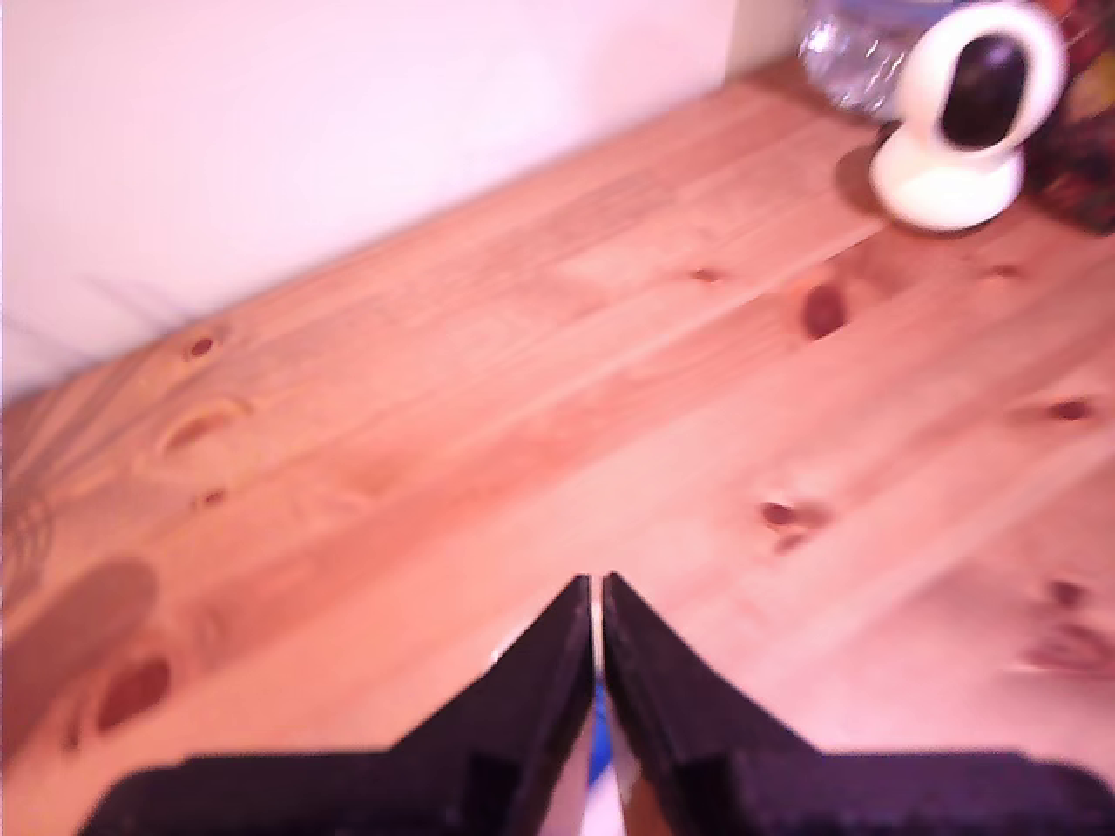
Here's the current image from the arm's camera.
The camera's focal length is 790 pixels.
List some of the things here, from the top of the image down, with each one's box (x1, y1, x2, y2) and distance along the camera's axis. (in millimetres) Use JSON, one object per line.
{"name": "clear plastic container", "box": [800, 0, 965, 122], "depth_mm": 562}
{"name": "white security camera", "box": [869, 0, 1068, 232], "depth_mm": 423}
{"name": "dark red object", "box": [1026, 0, 1115, 233], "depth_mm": 478}

